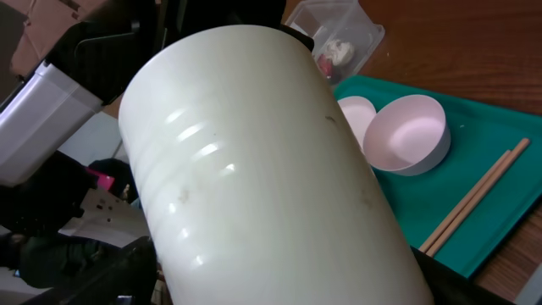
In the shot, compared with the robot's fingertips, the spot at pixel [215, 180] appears higher.
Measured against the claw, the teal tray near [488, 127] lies right.
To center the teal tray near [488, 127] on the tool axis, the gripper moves 27.0 cm to the right and 4.2 cm down.
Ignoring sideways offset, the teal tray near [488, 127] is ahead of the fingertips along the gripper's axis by 25.0 cm.
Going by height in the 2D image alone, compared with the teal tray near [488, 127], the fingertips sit lower.
